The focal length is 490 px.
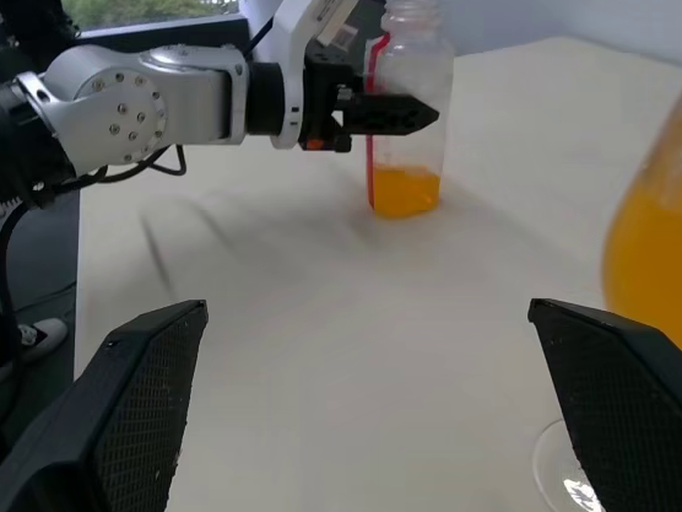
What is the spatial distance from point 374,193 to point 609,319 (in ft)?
1.072

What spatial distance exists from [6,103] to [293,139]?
0.586 ft

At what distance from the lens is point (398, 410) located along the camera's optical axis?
25.6 cm

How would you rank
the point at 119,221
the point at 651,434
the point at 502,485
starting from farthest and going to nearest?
the point at 119,221
the point at 502,485
the point at 651,434

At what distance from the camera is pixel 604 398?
7.9 centimetres

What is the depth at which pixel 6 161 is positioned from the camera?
0.265 m

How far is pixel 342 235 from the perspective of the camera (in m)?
0.392

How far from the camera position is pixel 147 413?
0.229 feet

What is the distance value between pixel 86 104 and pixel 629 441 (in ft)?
0.990

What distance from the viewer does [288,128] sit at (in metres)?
0.346

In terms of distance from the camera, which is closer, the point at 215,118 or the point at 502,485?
the point at 502,485

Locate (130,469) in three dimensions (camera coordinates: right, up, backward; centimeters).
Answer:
(-2.9, -2.9, -6.4)

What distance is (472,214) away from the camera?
1.336ft

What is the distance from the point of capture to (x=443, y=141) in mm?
389

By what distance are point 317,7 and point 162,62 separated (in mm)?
104

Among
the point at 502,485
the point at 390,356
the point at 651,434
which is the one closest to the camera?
the point at 651,434

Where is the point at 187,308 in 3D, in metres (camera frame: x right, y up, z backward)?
(-0.030, -0.010, -0.093)

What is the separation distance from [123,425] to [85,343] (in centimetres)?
28.4

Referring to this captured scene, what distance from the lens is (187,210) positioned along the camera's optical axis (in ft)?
1.429

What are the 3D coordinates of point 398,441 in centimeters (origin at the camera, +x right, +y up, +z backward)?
(2.9, -9.3, -24.2)

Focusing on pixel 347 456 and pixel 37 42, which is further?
pixel 37 42

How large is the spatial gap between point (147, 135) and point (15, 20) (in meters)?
0.146

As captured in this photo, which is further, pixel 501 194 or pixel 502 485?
pixel 501 194
